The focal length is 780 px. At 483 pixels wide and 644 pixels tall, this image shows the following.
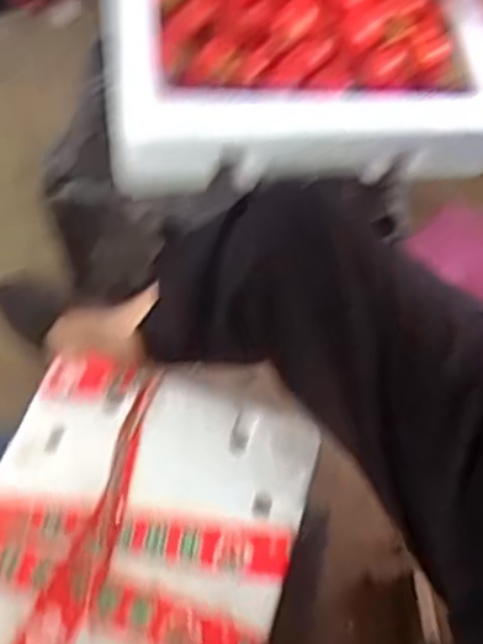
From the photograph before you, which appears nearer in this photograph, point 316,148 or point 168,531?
point 316,148

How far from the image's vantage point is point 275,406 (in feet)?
2.369

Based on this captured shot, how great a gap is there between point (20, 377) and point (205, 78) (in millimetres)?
576

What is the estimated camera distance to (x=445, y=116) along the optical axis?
1.660 feet

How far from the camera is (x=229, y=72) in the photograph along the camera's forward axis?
506mm

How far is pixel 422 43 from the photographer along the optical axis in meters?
0.528

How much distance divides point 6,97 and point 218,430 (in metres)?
0.803

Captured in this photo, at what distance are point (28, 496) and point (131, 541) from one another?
0.096 metres

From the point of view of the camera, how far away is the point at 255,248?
0.599 meters

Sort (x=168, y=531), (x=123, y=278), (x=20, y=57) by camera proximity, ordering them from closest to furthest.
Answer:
(x=168, y=531), (x=123, y=278), (x=20, y=57)

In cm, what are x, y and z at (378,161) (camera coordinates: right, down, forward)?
(9.4, -11.0, 52.9)

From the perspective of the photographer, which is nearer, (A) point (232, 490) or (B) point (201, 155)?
(B) point (201, 155)

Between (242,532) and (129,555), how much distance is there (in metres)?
0.094

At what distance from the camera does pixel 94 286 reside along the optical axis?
3.245 ft

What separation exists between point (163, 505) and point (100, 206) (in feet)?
1.086

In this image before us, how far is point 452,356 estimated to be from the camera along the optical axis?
0.587 meters

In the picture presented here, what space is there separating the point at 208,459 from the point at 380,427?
19.0 centimetres

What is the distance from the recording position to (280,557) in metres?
0.665

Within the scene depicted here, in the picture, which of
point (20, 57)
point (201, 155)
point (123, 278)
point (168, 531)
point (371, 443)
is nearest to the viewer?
point (201, 155)

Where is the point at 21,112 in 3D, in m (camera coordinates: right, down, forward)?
(-0.365, -0.347, 1.289)

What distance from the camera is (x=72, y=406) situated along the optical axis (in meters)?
0.719

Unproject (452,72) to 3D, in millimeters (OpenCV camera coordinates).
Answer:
(144, -170, 521)

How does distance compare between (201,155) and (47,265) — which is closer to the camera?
(201,155)
